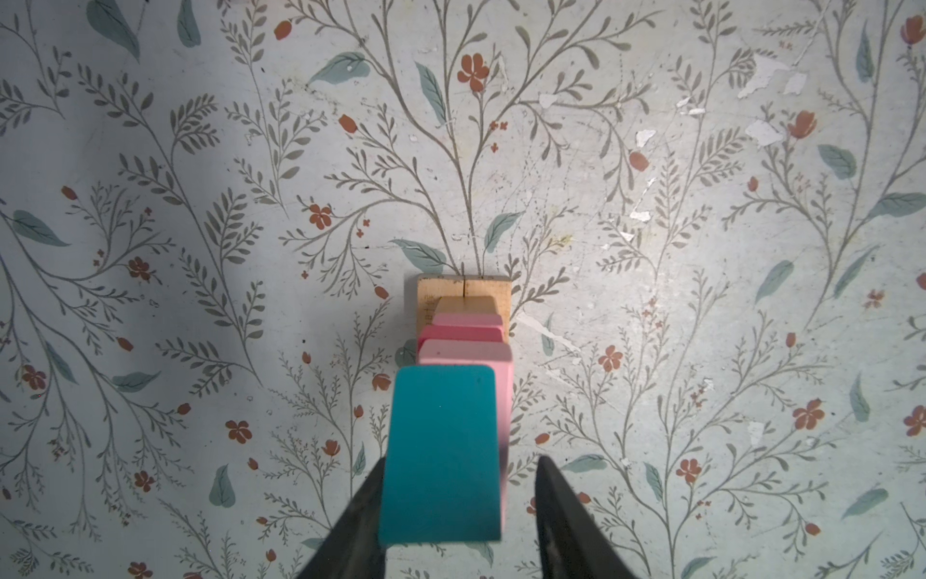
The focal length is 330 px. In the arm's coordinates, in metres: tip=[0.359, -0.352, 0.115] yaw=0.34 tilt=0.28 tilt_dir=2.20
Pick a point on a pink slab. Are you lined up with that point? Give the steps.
Pink slab: at (442, 352)
Going straight down, the gripper lands at: (460, 478)
Gap right in the picture ≈ -0.006 m
Gap up in the picture ≈ 0.030 m
Picture right, in the arm's axes = (cos(yaw), sin(yaw)) = (cos(0.34), sin(0.34)) = (0.943, 0.333)
Picture up, in the arm's axes = (-sin(yaw), cos(yaw)) = (-0.333, 0.943)
Move = gap right * picture right + gap up * picture up = -0.006 * (0.943, 0.333) + 0.030 * (-0.333, 0.943) = (-0.016, 0.026) m
New position = tip + move = (0.359, -0.352) + (-0.016, 0.026) = (0.343, -0.326) m
Distance to move = sqrt((-0.016)^2 + 0.026^2) = 0.031 m
Lined up (within 0.02 m)? 0.031 >= 0.02, so no
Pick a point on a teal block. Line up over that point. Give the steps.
Teal block: at (442, 493)
Going straight down, the gripper lands at: (460, 478)
Gap right in the picture ≈ -0.003 m
Gap up in the picture ≈ 0.009 m (as if seen from straight overhead; perspective puts the point's pixel below the landing spot)
Picture right, in the arm's axes = (cos(yaw), sin(yaw)) = (cos(0.34), sin(0.34)) = (0.943, 0.333)
Picture up, in the arm's axes = (-sin(yaw), cos(yaw)) = (-0.333, 0.943)
Move = gap right * picture right + gap up * picture up = -0.003 * (0.943, 0.333) + 0.009 * (-0.333, 0.943) = (-0.006, 0.007) m
New position = tip + move = (0.359, -0.352) + (-0.006, 0.007) = (0.353, -0.345) m
Distance to move = sqrt((-0.006)^2 + 0.007^2) = 0.009 m
Already lined up (within 0.02 m)? 0.009 < 0.02, so yes
